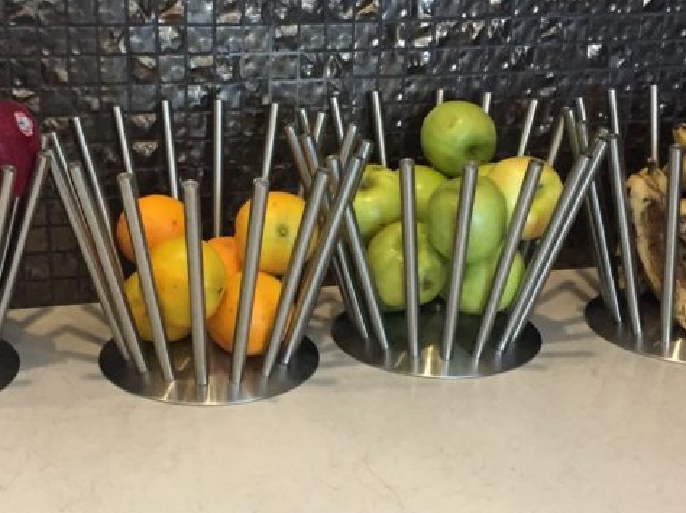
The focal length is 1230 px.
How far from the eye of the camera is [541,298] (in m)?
1.17

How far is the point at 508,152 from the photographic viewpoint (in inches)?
47.3

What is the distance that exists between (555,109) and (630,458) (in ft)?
1.43

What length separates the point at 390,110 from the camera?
1165 mm

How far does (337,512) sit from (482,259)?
0.31 meters

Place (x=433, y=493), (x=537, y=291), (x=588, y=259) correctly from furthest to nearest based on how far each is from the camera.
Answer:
(x=588, y=259)
(x=537, y=291)
(x=433, y=493)

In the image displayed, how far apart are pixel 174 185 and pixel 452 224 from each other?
0.26 m

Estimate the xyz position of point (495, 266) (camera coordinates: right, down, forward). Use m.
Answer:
(0.13, 0.01, 1.03)

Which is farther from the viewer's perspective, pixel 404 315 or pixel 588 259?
pixel 588 259

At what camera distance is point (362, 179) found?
104 cm

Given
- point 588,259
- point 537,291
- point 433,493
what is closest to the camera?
point 433,493

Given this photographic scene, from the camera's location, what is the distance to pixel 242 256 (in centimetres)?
100

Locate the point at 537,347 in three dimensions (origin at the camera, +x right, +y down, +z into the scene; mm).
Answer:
(167, 78, 1059)

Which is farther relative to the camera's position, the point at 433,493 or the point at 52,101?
the point at 52,101

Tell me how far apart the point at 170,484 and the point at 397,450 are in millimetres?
167

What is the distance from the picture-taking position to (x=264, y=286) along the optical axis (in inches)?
39.5

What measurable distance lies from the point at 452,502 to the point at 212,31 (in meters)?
0.49

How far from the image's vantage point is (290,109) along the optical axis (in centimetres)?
114

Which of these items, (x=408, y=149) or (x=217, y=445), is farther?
(x=408, y=149)

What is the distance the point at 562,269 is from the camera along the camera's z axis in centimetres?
125

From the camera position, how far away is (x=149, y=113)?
3.61 ft

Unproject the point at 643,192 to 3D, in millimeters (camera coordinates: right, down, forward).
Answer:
(269, -56, 1115)

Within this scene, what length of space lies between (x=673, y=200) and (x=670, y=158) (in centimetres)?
3
